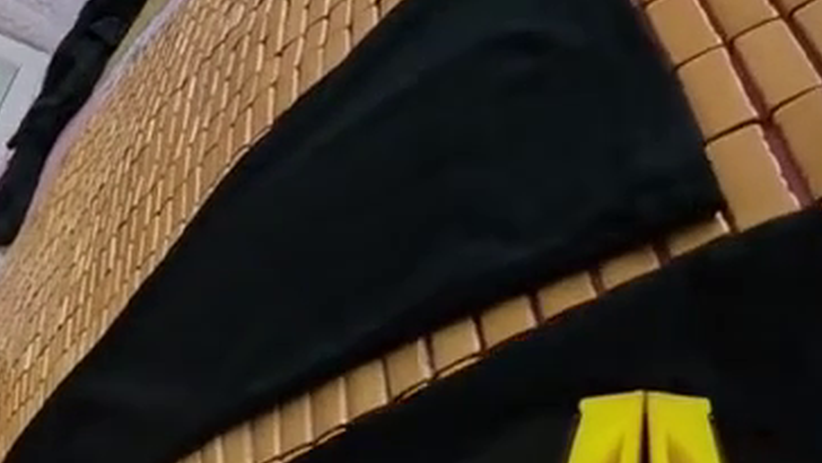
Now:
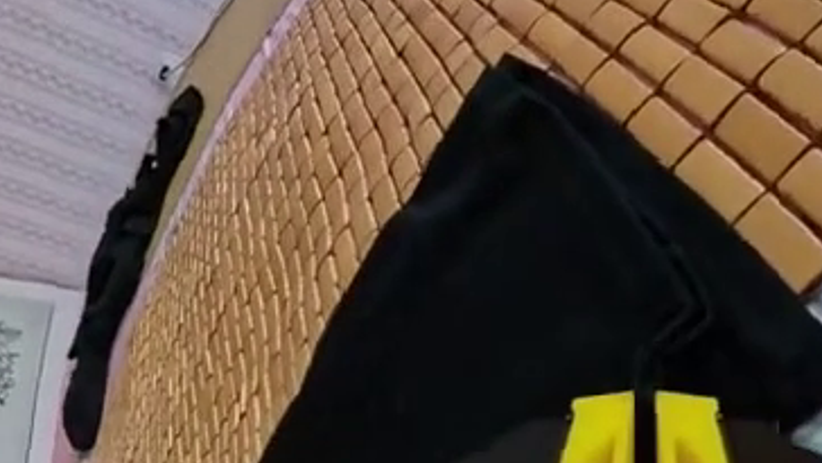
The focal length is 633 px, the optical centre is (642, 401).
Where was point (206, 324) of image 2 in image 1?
[124, 203]
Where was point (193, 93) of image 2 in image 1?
out of view
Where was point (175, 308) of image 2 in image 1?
[107, 154]
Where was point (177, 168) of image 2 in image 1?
out of view
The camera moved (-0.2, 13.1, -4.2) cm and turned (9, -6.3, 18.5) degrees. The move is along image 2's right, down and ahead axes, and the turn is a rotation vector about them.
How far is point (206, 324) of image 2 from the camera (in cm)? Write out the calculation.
Same point in image 1: (124, 203)
Lens distortion: too large to triangulate
Depth: about 58.7 cm
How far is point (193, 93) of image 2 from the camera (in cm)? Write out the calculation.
Same point in image 1: out of view, so can't triangulate
Depth: about 96.2 cm
